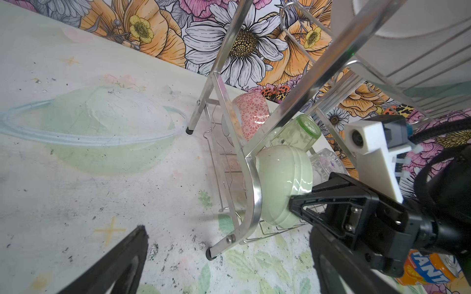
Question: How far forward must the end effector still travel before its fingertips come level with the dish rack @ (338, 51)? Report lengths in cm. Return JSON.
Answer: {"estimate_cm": 6.1}

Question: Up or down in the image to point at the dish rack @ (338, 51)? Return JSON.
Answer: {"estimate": "up"}

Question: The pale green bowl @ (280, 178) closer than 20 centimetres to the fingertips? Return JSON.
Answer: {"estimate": true}

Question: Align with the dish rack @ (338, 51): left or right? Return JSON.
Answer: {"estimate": "right"}

